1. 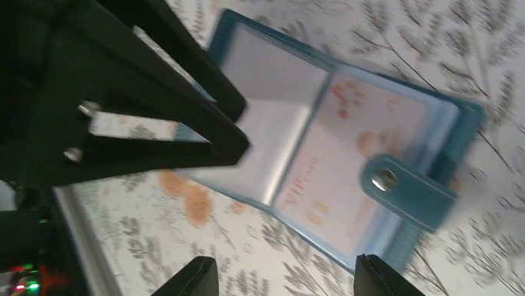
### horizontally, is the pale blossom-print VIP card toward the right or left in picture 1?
right

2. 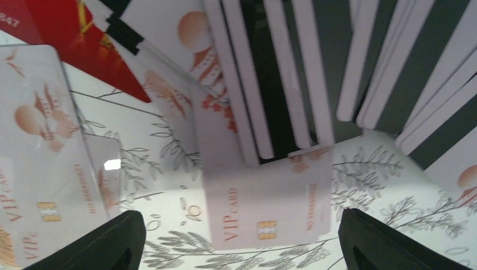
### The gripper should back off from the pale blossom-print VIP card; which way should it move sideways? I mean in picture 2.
right

